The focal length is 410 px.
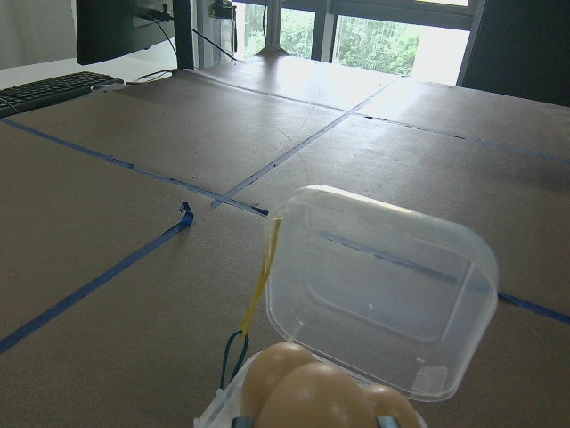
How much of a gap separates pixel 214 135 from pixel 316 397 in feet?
1.702

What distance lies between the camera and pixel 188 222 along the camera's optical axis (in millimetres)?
409

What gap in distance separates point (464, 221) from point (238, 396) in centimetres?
34.3

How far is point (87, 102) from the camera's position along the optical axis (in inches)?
27.99

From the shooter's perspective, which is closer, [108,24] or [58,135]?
[58,135]

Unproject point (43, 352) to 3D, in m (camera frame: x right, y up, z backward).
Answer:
(-0.155, -0.087, -0.265)

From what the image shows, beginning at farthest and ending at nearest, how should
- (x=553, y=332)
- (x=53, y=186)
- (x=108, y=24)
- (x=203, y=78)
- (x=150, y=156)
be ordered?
1. (x=203, y=78)
2. (x=108, y=24)
3. (x=150, y=156)
4. (x=53, y=186)
5. (x=553, y=332)

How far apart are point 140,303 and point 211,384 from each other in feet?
0.300

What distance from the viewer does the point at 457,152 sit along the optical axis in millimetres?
636

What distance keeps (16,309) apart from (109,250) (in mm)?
86

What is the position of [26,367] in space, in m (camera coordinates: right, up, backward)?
(-0.160, -0.093, -0.254)

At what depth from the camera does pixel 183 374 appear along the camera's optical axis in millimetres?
258

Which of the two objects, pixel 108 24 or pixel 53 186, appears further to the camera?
pixel 108 24

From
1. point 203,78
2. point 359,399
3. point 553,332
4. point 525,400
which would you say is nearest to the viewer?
point 359,399

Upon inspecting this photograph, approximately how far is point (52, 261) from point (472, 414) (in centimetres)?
33.0

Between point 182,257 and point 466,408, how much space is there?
9.55 inches

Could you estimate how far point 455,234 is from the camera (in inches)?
6.43

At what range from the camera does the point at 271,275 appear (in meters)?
0.225

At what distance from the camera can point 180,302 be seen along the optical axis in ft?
1.027

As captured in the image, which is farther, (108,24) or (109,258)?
(108,24)

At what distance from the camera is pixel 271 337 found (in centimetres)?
29.0

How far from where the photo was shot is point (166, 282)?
332 millimetres

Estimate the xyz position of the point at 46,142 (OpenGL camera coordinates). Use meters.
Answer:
(-0.318, 0.099, -0.551)
